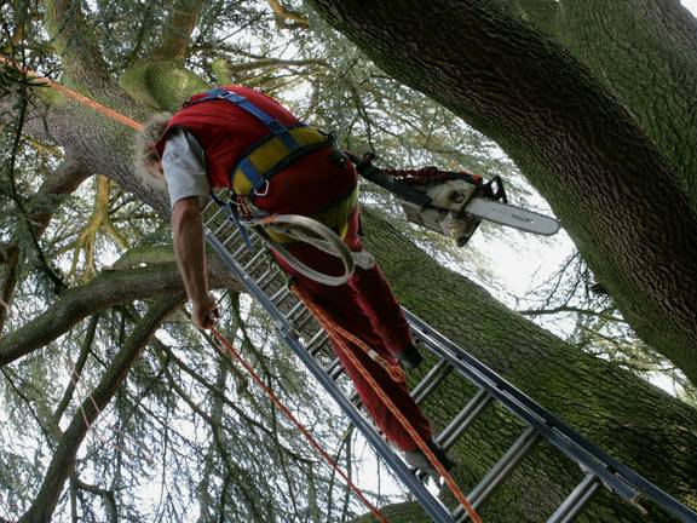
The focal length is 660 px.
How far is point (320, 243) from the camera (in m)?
1.89
